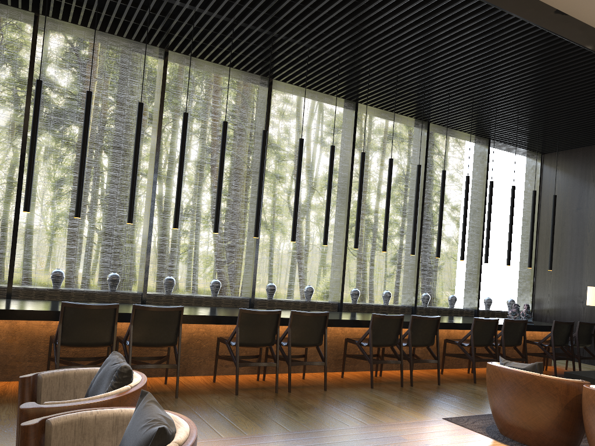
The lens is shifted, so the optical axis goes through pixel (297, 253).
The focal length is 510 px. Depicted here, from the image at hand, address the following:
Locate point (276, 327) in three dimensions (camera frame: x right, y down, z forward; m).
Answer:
(-0.21, 0.76, 5.25)

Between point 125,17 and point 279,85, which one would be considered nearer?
point 125,17

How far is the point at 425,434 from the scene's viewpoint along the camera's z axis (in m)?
4.16

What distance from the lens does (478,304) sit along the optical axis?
9392 millimetres

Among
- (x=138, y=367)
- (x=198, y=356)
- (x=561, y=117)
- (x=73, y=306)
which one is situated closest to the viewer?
(x=73, y=306)

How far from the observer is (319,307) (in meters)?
7.84

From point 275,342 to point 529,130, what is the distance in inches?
243

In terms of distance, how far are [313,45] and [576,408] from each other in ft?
15.4

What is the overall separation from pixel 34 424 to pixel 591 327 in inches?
311

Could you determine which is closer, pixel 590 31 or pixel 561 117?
pixel 590 31

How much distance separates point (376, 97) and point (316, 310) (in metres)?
3.34

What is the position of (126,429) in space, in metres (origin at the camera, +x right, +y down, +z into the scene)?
(-0.68, 0.70, 2.05)

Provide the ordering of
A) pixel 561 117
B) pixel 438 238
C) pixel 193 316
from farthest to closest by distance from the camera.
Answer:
1. pixel 561 117
2. pixel 438 238
3. pixel 193 316

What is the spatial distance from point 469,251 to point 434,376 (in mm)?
3380

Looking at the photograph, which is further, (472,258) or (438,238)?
(472,258)

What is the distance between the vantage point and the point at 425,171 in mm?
8751

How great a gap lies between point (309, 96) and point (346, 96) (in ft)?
1.87

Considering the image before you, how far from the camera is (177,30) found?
19.9 ft

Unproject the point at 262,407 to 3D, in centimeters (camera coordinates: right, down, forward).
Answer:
(-31, 137, 455)

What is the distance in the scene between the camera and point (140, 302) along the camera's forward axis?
21.5 ft

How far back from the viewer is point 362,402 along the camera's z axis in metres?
5.03

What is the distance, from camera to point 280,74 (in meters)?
7.14

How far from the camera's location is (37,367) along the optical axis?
192 inches
